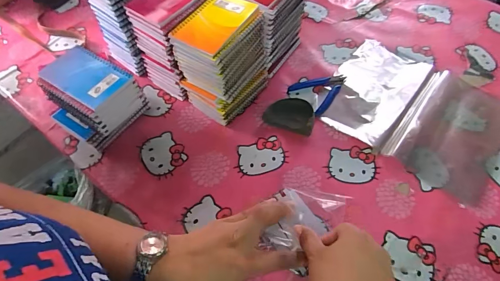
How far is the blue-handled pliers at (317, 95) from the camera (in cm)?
65.4
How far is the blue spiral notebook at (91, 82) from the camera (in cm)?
52.2
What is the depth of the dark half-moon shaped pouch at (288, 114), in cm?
60.2
